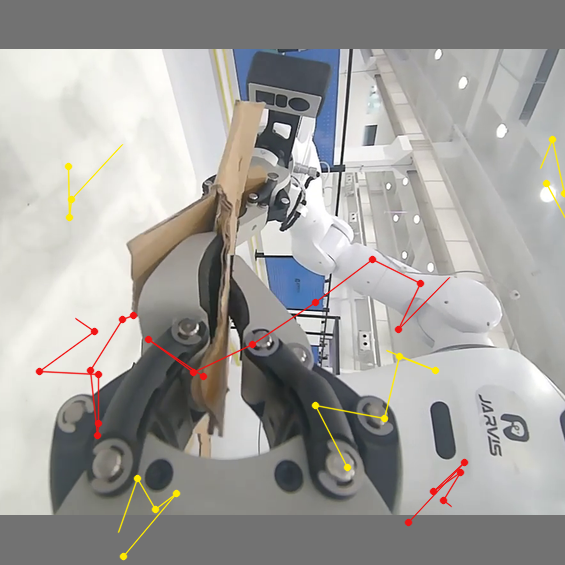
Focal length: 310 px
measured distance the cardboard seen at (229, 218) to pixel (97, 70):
0.37 meters
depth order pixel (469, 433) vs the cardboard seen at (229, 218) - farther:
Pixel (469, 433)
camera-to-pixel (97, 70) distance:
0.32 meters
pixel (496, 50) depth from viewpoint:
4.51 meters
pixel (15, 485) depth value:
0.25 meters
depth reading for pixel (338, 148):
3.39 meters
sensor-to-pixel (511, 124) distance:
4.60 meters
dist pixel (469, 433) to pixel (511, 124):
5.73 meters
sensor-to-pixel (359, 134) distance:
6.48 meters
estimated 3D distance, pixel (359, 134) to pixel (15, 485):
7.29 meters
